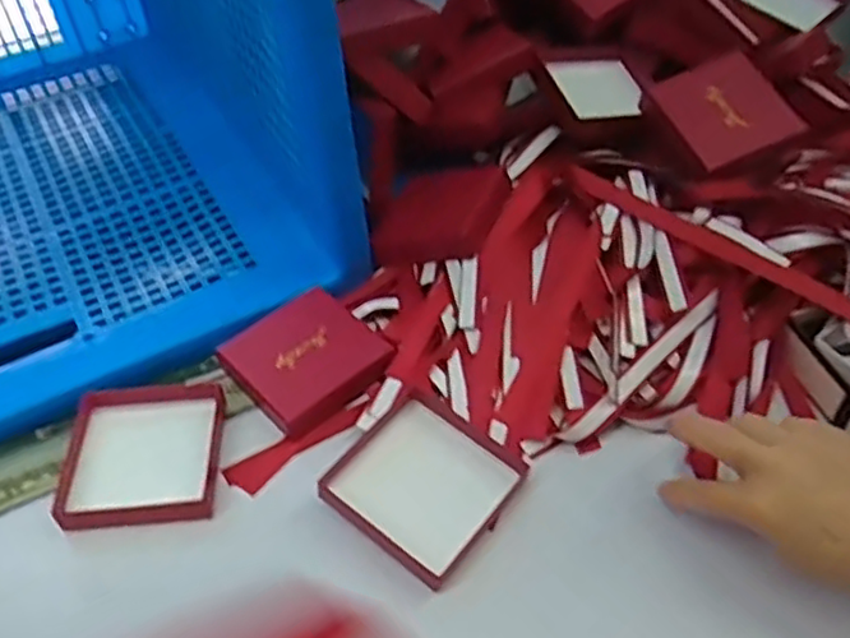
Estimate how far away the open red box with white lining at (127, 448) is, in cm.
50.1
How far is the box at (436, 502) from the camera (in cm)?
47.6
